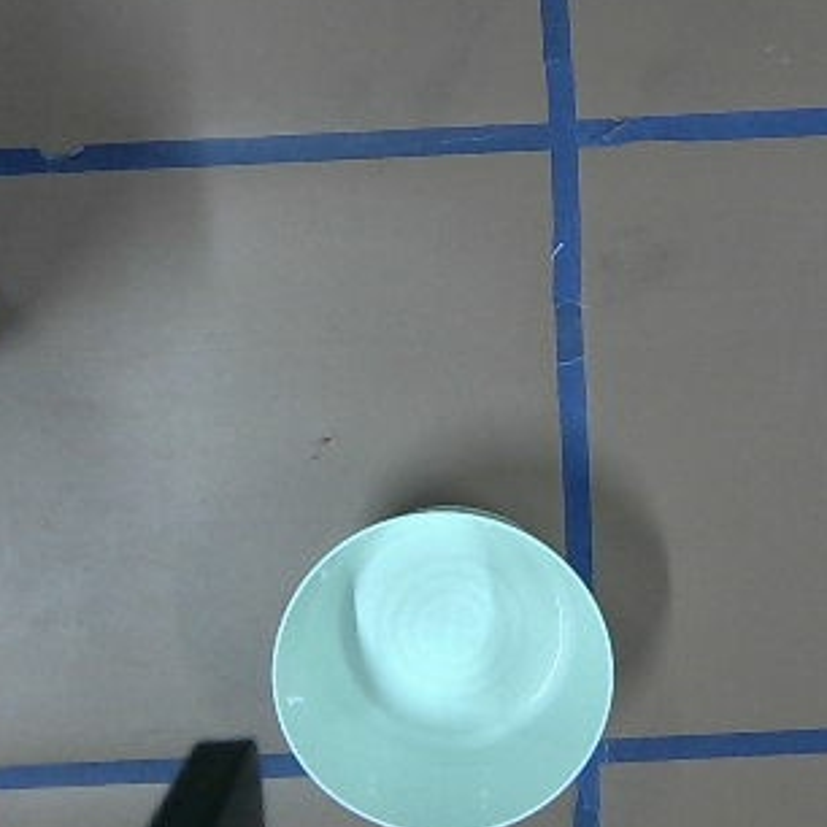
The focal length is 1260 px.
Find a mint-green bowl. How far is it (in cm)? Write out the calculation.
Pixel: (444, 666)
Opposite edges: (274, 671), (612, 671)
Size in pixels = 612 - 274 = 338 px
Actual size ≈ 11.9 cm
Distance = focal length * actual size / size in pixels = 1260 * 11.9 / 338 = 44.4 cm
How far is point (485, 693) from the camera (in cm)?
48.5
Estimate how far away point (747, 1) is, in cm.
45.0
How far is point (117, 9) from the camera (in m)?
0.45
